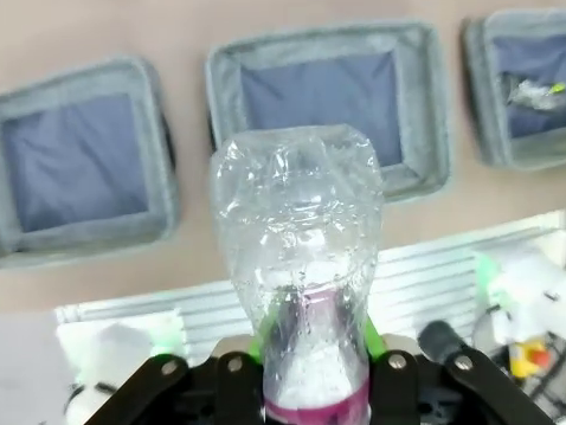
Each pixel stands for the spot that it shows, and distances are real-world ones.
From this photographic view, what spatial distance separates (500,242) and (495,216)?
20.9cm

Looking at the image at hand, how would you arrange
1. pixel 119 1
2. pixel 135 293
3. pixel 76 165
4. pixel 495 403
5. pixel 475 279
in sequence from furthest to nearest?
1. pixel 475 279
2. pixel 135 293
3. pixel 76 165
4. pixel 119 1
5. pixel 495 403

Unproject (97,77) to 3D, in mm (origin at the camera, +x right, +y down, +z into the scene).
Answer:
(-240, -173, 500)

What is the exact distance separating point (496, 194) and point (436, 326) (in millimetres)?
325

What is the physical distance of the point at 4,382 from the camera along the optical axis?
1.554 m

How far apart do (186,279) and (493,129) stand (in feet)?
1.554

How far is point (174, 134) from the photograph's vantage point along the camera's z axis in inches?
21.38

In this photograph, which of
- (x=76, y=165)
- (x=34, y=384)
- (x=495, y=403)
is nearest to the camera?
(x=495, y=403)

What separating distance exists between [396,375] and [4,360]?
199.5 centimetres

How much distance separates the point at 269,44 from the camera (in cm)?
50.7

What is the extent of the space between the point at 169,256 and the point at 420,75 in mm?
420

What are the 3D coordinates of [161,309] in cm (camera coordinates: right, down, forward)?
(-22.0, 17.6, 74.5)

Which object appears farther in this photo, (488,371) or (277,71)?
(277,71)

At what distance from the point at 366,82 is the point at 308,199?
488 millimetres

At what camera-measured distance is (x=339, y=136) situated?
11.0 centimetres

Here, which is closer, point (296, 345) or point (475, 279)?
point (296, 345)

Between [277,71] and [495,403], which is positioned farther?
[277,71]

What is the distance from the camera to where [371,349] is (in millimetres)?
115

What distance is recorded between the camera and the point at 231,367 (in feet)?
0.348

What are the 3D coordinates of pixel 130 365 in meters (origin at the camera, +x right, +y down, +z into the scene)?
(-0.255, 0.256, 0.658)

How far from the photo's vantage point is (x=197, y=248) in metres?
0.584

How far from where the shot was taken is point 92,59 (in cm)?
50.5

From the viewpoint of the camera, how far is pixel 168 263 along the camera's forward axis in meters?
0.584
